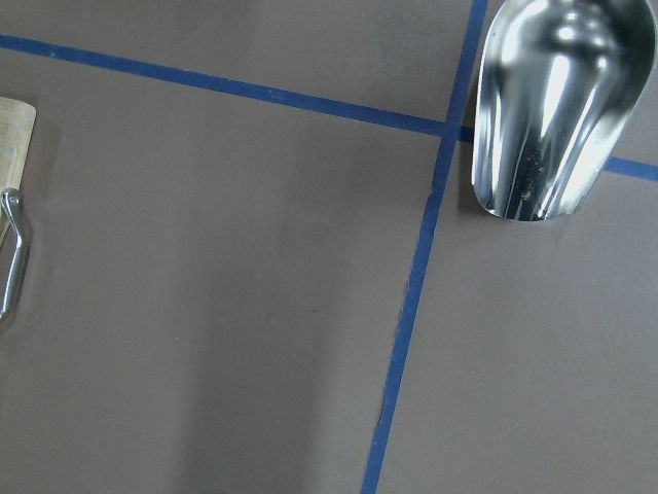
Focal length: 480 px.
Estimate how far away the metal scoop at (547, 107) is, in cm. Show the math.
True size ≈ 9.1 cm
Edges: (476, 102), (631, 114)
Apparent size = √((631 − 476)² + (114 − 102)²) = 155 px
Depth = focal length × true size / apparent size = 480 × 9.1 / 155 = 28.2 cm
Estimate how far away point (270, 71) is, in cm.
32.8
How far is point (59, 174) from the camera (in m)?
0.337
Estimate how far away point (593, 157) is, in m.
0.289
